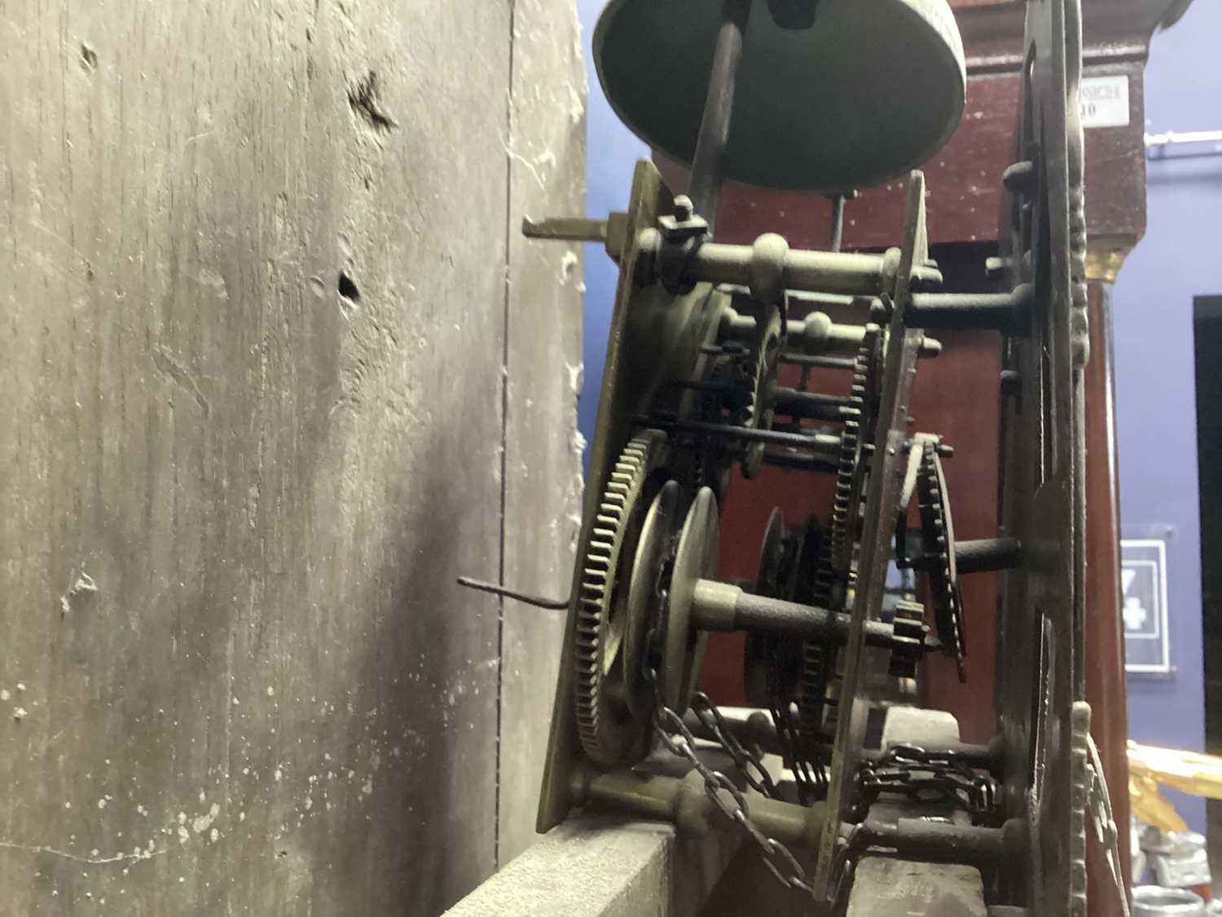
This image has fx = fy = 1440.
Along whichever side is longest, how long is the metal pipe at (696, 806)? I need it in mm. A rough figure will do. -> 60 millimeters
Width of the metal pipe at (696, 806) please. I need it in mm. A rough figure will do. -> 14 millimeters
